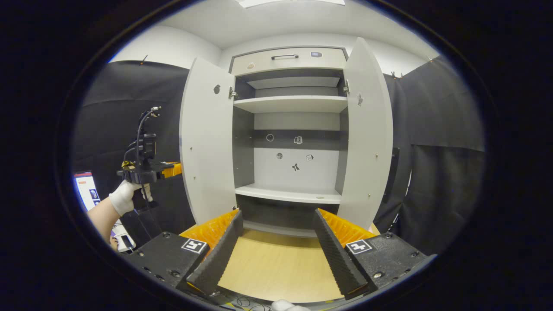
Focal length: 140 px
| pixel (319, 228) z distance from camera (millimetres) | 117 |
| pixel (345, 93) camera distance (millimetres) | 395 |
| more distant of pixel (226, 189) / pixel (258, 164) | pixel (258, 164) |
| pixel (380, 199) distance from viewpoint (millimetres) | 189 |
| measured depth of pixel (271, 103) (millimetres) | 501 |
